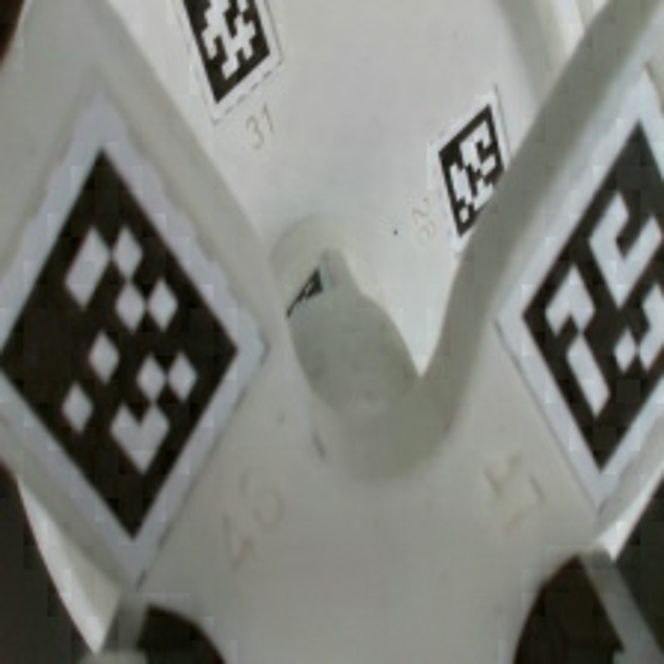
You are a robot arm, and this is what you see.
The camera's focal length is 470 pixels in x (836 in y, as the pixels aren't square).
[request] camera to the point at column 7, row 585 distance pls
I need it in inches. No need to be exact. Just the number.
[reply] 7
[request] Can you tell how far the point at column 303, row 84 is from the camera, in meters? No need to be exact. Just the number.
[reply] 0.16
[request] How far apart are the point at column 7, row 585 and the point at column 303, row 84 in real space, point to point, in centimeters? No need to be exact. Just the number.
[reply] 15
